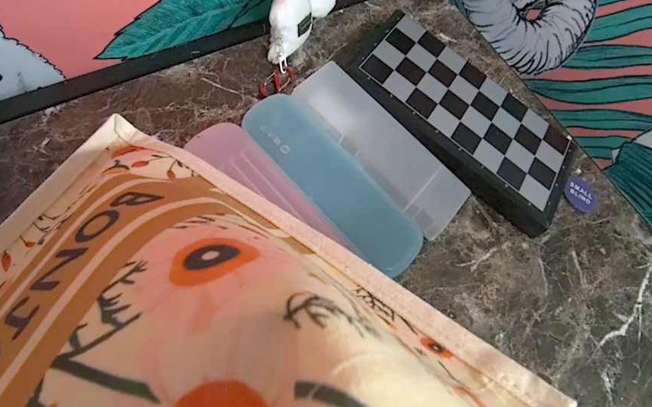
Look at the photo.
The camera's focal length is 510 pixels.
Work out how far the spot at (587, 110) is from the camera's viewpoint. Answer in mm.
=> 747
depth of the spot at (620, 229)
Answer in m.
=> 0.651
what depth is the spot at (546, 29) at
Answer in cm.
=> 74.6
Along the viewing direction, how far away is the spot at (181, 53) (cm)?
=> 57.0
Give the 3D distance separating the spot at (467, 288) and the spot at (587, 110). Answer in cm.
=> 37.7
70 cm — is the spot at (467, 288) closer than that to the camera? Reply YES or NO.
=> YES.
